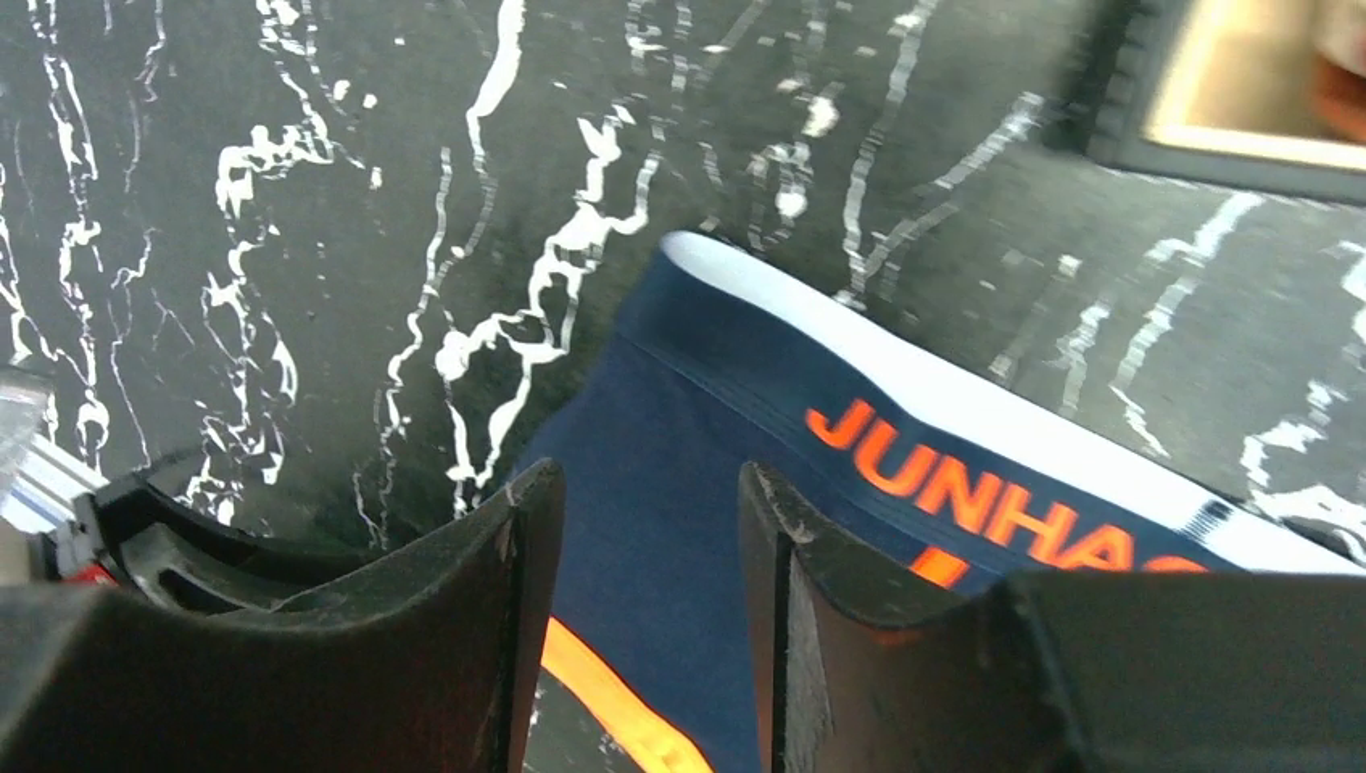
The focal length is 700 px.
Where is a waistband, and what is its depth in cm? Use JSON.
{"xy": [907, 430], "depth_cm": 18.5}
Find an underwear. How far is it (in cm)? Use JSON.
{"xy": [746, 371], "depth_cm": 20.2}
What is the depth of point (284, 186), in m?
0.247
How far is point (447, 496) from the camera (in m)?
0.275
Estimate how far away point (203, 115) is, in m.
0.249
